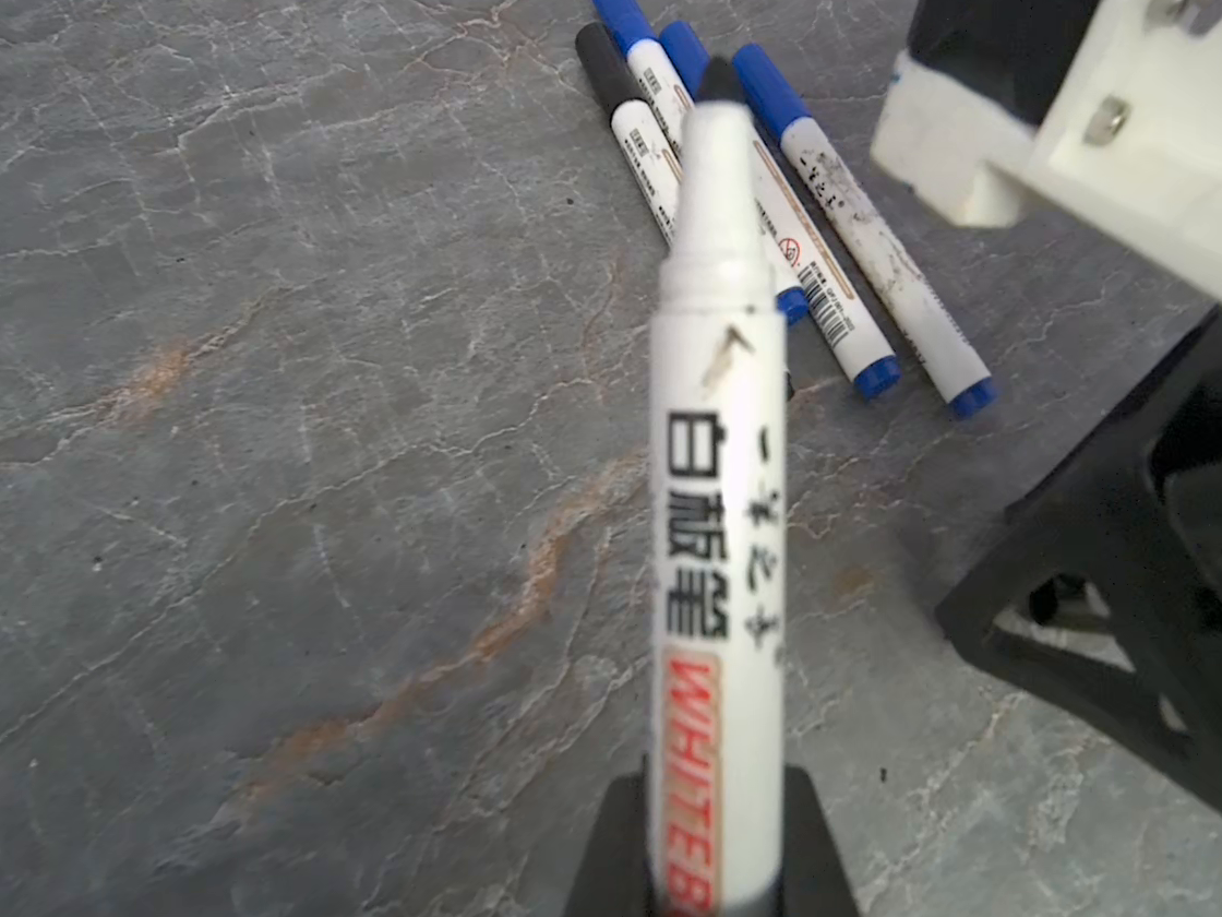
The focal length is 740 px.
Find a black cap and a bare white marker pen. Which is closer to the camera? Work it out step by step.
Black cap: at (608, 73), depth ≈ 23.9 cm
Bare white marker pen: at (717, 337), depth ≈ 6.6 cm
Depths: 6.6 < 23.9
Answer: bare white marker pen
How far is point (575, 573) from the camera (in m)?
0.19
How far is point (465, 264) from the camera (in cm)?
21.8
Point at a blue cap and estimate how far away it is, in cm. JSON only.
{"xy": [615, 6], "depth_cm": 25.2}
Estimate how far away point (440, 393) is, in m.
0.20
